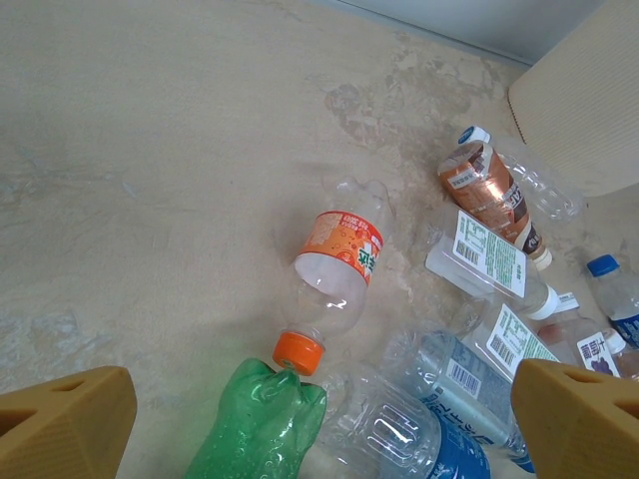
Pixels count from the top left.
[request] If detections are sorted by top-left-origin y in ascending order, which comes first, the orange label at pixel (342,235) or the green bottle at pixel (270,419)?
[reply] the orange label
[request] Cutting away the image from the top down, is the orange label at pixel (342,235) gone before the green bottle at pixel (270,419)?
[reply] yes
